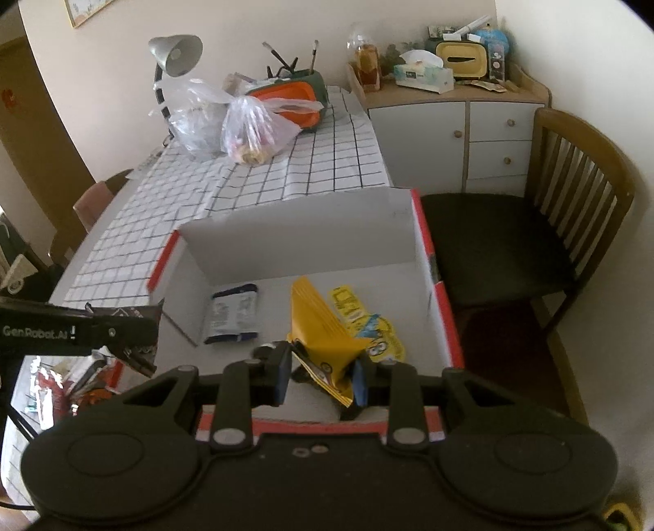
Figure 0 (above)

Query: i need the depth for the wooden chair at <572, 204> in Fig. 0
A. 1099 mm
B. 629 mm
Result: B
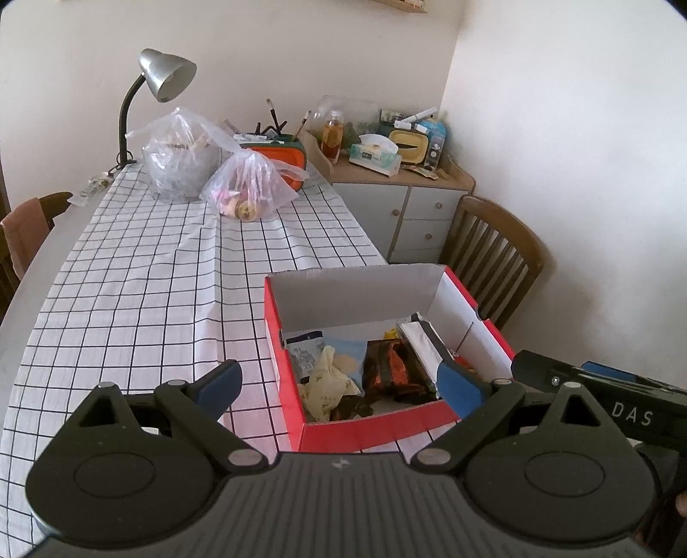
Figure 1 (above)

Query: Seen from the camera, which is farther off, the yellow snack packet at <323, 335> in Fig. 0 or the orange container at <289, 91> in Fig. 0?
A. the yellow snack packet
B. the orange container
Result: B
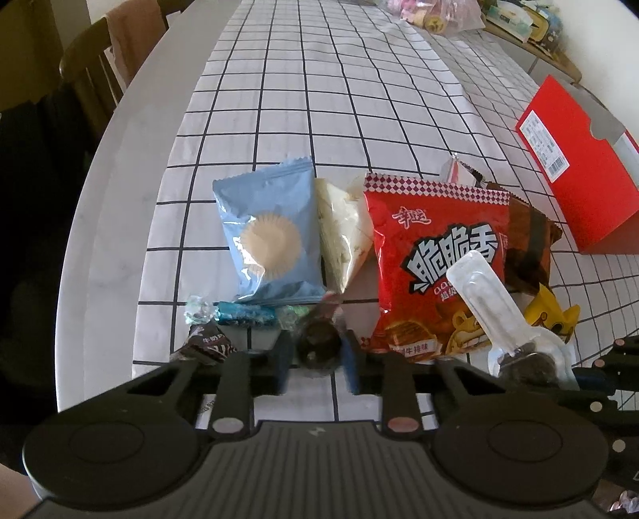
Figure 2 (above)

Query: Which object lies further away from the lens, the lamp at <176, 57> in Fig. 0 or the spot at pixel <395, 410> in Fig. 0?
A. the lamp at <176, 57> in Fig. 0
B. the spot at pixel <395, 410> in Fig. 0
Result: A
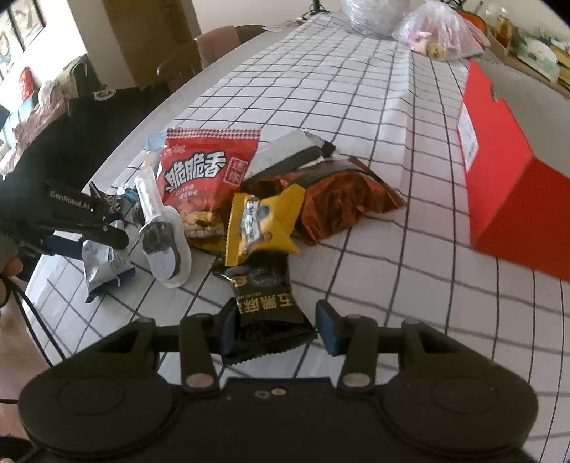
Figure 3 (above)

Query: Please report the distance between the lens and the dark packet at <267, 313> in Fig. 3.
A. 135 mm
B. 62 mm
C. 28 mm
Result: A
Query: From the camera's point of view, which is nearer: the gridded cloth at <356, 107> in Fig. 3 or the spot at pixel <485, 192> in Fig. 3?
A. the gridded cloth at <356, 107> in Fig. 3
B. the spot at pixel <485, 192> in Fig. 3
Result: B
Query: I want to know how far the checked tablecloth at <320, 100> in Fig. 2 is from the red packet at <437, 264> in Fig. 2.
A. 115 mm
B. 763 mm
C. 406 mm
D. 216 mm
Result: D
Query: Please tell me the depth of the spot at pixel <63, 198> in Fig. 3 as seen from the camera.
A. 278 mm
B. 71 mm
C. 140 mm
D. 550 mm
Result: C
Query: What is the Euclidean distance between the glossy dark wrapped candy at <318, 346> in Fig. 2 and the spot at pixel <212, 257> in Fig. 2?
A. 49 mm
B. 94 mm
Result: B
